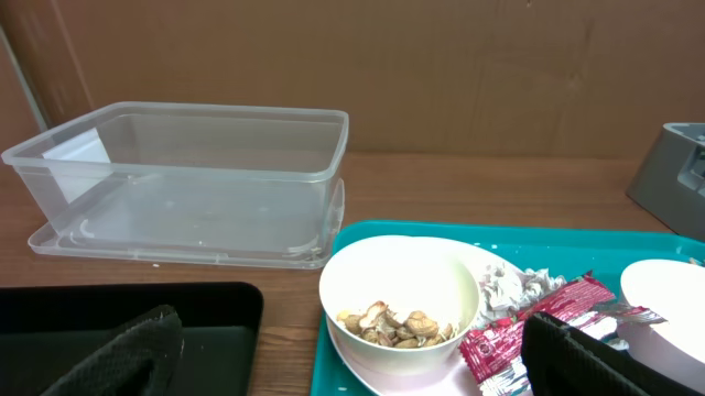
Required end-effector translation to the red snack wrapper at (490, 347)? 0.089 m to the right, 0.115 m down, 0.094 m forward
